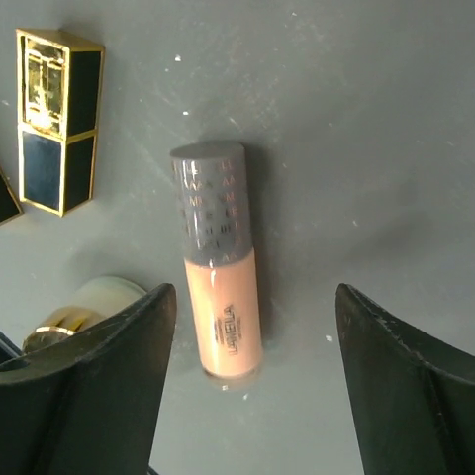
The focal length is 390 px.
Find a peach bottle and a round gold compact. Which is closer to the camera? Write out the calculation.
Peach bottle: pixel (221, 267), depth ≈ 16.3 cm
Round gold compact: pixel (87, 307), depth ≈ 19.7 cm
Depths: 16.3 < 19.7
Answer: peach bottle
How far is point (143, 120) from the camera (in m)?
0.17
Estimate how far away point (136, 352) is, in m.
0.10
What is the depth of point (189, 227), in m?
0.16
